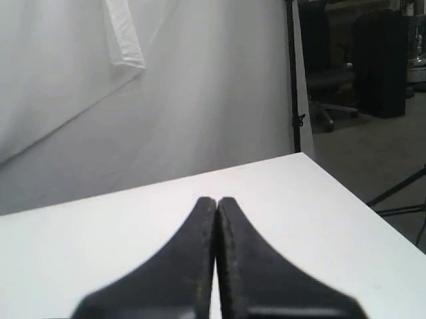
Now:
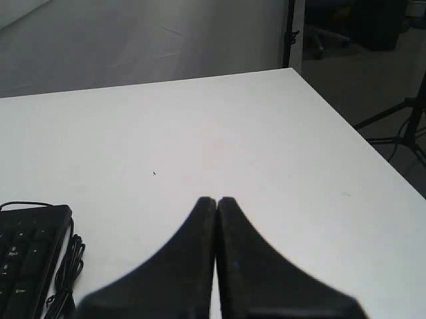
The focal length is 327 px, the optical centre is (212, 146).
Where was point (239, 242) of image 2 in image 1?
on the gripper
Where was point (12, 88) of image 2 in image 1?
[42, 194]
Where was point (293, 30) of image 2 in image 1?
[300, 114]
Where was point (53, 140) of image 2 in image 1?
[79, 249]
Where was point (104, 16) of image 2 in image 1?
[125, 122]
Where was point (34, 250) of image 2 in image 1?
out of view
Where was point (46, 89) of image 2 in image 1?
[72, 192]
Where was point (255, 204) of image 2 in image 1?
hidden
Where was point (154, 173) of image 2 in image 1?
hidden
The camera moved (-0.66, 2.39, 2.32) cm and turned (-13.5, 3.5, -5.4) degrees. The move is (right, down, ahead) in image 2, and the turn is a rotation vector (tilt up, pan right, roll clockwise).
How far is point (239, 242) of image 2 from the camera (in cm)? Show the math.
Same point in image 1: it moves with the camera, so can't triangulate
Depth ~ 8.2 cm
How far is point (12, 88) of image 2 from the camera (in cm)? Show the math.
Same point in image 1: (42, 194)
Lens distortion: small
Without the rotation = (42, 194) rotated by (13.5, -3.5, 5.4) degrees = (16, 99)
Disparity in y = 99 - 88 = 11 px
Pixels from centre = 99 - 146 = -47 px
Depth = (focal length * move down - pixels from centre * move ahead) / disparity = (327 * 2.39 - (-47) * 2.32) / 11 = (781.53 - (-109.04)) / 11 = 890.57 / 11 = 81.0 cm
